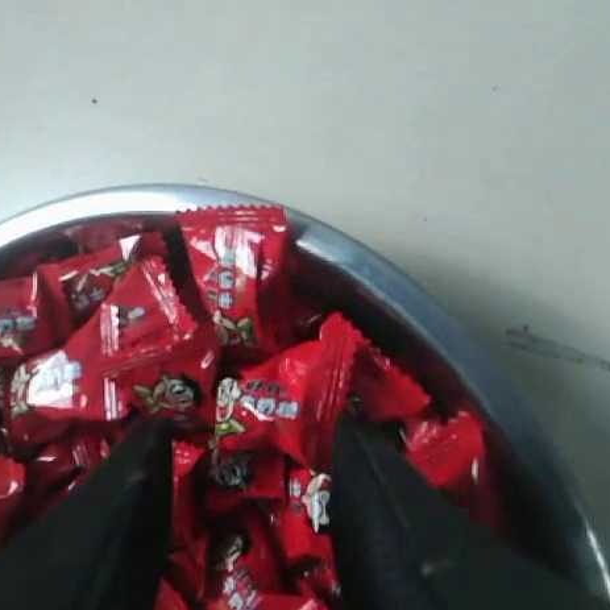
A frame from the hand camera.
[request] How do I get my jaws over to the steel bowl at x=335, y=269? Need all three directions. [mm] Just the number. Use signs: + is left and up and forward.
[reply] [-18, +26, +35]
